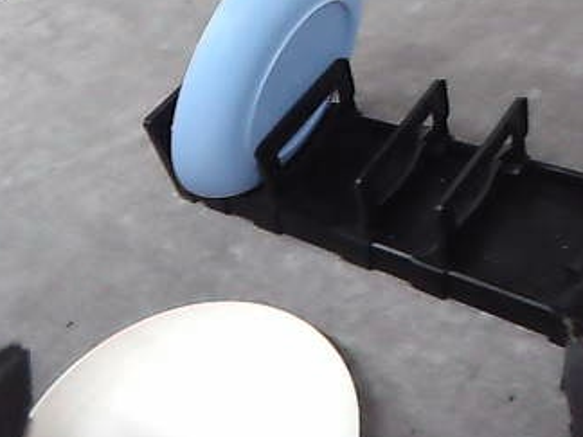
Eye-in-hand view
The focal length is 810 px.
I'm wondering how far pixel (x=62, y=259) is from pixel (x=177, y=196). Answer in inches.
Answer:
About 3.8 inches
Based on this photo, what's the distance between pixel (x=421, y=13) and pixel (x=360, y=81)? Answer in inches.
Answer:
About 3.9 inches
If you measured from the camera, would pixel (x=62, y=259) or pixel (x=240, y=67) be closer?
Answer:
Pixel (x=240, y=67)
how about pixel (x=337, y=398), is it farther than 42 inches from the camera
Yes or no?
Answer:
No
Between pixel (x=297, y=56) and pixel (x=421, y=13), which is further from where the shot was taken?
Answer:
Pixel (x=421, y=13)
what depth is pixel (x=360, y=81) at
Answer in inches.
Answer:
About 26.1 inches
